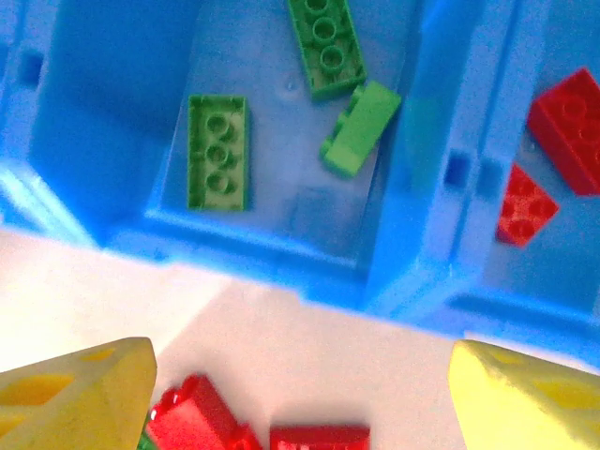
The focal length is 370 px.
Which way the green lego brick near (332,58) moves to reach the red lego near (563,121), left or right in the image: right.
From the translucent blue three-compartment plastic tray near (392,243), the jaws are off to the left as seen in the photo.
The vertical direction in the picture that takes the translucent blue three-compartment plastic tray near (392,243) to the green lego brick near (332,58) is up.
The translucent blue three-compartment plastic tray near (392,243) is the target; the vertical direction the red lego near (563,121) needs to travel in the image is down.
